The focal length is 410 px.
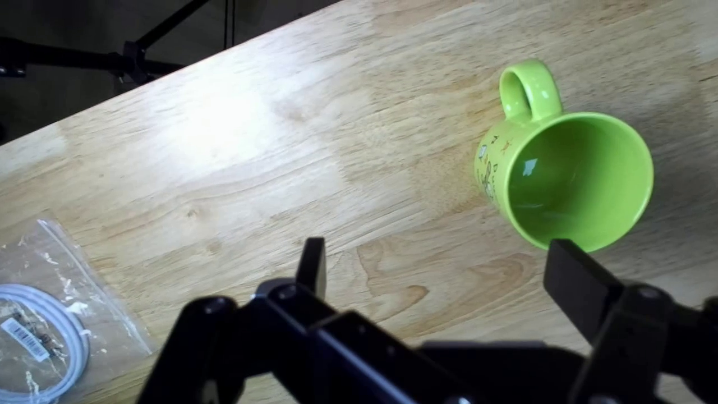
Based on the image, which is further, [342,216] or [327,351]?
[342,216]

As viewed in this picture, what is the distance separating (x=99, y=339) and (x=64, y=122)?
0.677ft

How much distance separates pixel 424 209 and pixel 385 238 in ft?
0.14

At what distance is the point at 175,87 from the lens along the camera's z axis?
338 millimetres

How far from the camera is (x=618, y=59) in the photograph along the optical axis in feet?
1.02

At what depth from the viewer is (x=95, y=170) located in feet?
1.18

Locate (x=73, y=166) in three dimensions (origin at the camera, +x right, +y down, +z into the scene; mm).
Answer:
(-253, -32, 361)

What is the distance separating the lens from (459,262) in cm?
36.0

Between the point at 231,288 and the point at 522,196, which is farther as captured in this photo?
the point at 231,288

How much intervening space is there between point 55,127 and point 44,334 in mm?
201

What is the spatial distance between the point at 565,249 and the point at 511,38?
0.22 metres

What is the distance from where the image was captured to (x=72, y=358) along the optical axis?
39.9 cm

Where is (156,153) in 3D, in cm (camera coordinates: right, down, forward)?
(-17.5, -4.3, 35.3)

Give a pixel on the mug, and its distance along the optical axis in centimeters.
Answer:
(572, 180), 32.2 centimeters

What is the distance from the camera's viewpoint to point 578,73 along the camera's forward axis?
315 millimetres

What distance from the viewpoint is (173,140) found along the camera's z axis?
0.35 meters

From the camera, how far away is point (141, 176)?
0.36m

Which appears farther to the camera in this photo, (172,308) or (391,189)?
(172,308)
